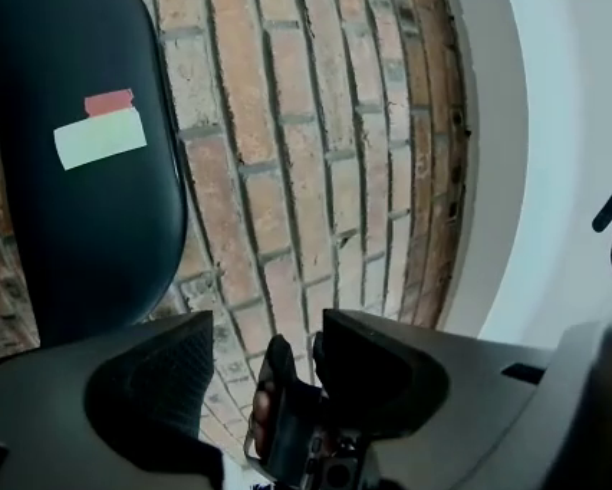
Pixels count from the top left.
Q: is the spot at pixel (217, 391) more distant from the lens than the spot at pixel (160, 55)
Format: JSON
A: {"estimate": true}
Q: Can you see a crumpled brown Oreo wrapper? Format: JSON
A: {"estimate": false}
Q: Okay, the chair versus the spot at pixel (428, 214): which one's closer to the camera? Format: JSON
A: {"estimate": "chair"}
